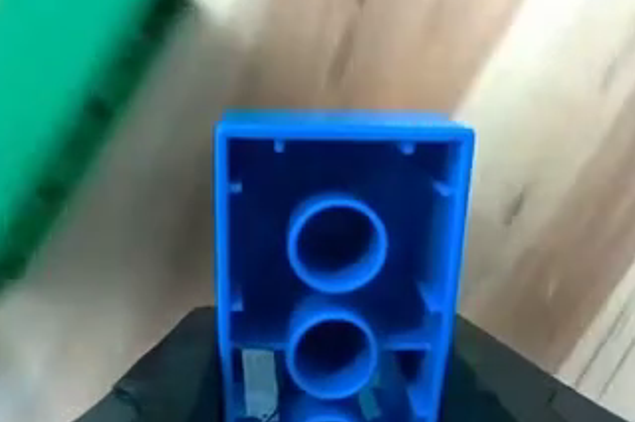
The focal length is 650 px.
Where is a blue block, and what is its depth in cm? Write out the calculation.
Location: (340, 185)
Opposite edges: (219, 333), (451, 333)
Apparent size = 451 − 219 = 232 px
True size ≈ 3.1 cm
Distance from the camera = focal length × true size / apparent size = 650 × 3.1 / 232 = 8.7 cm
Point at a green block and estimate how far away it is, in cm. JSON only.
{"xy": [48, 52], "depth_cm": 8.9}
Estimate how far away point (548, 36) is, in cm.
11.8
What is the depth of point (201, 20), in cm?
11.9
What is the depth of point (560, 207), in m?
0.124
